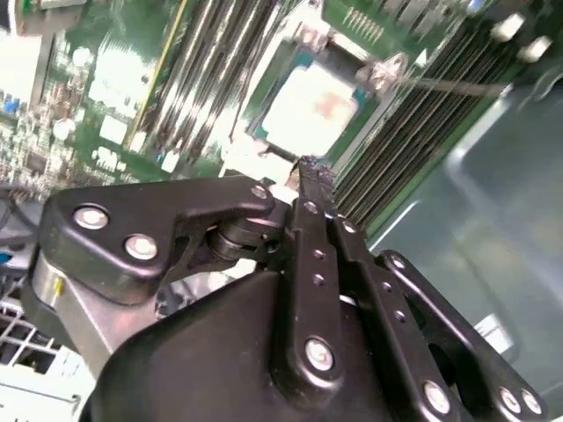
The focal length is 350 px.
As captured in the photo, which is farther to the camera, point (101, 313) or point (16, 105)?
point (16, 105)

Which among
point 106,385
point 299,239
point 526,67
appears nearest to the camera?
point 106,385

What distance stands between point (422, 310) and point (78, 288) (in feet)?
0.302

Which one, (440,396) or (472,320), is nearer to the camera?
(440,396)

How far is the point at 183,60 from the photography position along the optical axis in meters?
0.182

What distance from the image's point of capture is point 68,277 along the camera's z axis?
6.8cm

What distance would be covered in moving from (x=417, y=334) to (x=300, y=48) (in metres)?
0.152

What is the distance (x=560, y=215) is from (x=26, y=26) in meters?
0.220

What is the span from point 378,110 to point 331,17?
57 millimetres

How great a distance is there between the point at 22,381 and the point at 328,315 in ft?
0.767

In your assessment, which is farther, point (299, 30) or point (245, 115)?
point (245, 115)

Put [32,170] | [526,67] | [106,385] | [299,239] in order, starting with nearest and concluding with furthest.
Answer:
[106,385] < [299,239] < [526,67] < [32,170]

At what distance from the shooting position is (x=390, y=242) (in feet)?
0.779

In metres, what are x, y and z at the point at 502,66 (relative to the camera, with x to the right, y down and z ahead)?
(0.122, -0.078, 0.189)

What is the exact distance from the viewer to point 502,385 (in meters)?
0.083

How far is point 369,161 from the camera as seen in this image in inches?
8.67

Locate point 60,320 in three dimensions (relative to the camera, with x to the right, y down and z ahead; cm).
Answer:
(-4.8, 2.4, 7.5)

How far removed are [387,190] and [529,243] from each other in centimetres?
9.3

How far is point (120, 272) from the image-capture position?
6.4 centimetres

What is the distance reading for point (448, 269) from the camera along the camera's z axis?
184mm

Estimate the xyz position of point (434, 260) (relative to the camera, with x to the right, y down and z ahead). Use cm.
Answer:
(8.7, 2.9, 19.6)

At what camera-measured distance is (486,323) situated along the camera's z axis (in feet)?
0.501

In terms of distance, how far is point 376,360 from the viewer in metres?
0.077
